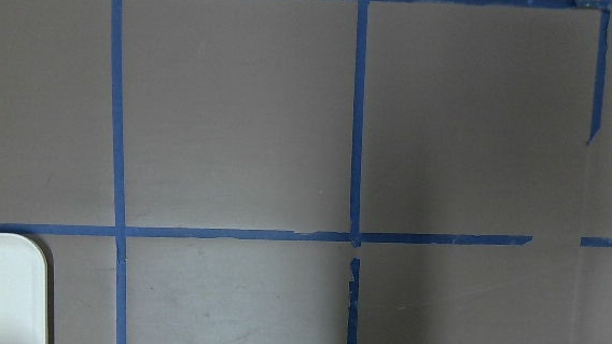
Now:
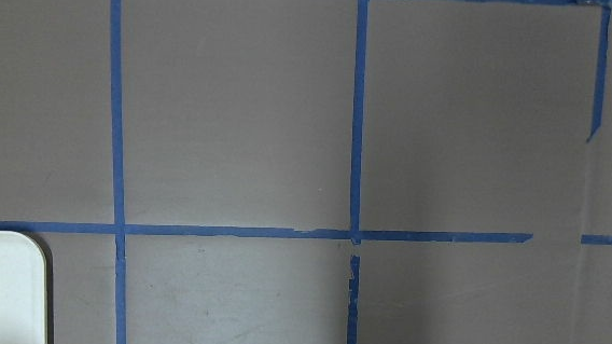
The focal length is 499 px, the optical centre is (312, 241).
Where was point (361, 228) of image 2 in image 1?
[361, 230]
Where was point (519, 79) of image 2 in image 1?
[519, 82]
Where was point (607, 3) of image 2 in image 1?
[606, 7]
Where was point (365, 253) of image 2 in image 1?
[365, 256]
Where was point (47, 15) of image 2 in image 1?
[49, 18]
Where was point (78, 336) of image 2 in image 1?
[78, 339]
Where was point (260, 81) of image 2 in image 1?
[260, 84]
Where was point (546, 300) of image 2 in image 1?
[546, 302]
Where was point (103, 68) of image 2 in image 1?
[104, 71]
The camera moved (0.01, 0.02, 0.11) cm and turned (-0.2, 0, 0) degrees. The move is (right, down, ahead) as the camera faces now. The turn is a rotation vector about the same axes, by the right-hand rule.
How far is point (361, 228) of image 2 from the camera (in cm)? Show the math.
In image 1: (361, 230)
Lens distortion: small
With the camera's turn undone = (361, 230) rotated by (0.2, 0, 0) degrees = (361, 228)
Parallax in x = 361 - 361 = 0 px, too small to triangulate
Depth: about 51.8 cm
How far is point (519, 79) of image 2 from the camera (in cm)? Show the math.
In image 1: (519, 82)
Lens distortion: small
With the camera's turn undone = (519, 82) rotated by (0.2, 0, 0) degrees = (519, 80)
Parallax in y = 80 - 79 = 1 px, too small to triangulate
Depth: about 50.6 cm
